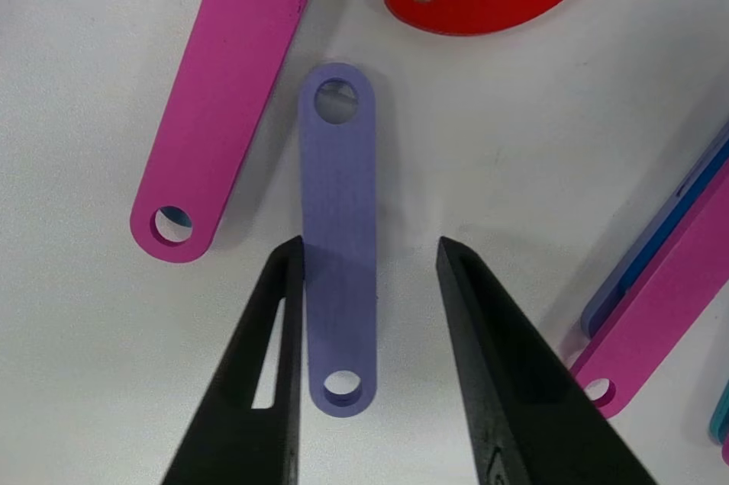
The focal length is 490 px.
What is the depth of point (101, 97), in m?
0.115
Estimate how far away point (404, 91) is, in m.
0.119
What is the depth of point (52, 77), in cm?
11.3
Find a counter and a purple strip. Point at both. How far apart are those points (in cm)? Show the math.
Counter: pixel (2, 343), depth ≈ 13.4 cm
Purple strip: pixel (339, 229), depth ≈ 11.9 cm
Difference across the image ≈ 9.7 cm
Depth difference = 13.4 - 11.9 = 1.5 cm
Distance = √(difference across the image² + depth difference²) = √(9.7² + 1.5²) = 9.8 cm
